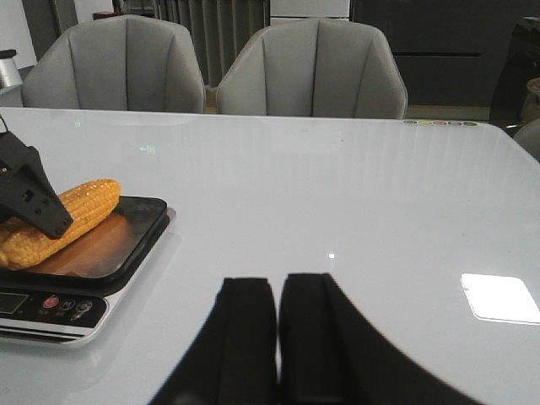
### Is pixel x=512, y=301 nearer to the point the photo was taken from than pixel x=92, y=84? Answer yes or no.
Yes

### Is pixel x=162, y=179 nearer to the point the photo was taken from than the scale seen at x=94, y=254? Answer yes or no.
No

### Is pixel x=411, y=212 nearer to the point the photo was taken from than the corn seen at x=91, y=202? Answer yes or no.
No

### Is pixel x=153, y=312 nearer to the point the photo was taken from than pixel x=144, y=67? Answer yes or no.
Yes

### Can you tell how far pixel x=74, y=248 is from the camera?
0.384 meters

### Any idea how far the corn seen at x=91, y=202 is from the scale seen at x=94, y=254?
0.053 meters

